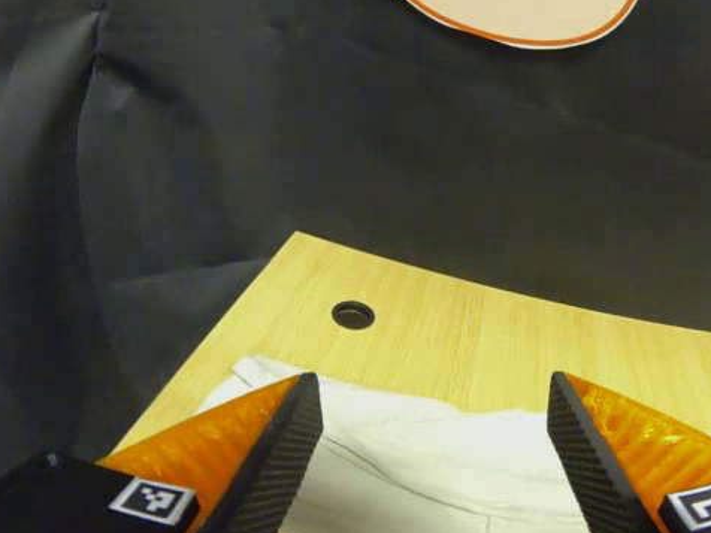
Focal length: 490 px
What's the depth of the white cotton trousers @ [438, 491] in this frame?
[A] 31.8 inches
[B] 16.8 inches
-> B
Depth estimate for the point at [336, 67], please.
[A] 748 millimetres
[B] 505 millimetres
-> B
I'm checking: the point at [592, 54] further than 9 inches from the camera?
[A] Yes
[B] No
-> A
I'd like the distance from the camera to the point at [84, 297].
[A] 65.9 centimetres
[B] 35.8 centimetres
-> A
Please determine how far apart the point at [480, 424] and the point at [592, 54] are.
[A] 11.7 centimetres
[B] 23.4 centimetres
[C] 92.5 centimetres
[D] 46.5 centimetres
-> D
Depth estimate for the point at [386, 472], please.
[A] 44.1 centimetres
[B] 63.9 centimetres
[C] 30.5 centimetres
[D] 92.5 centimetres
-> A
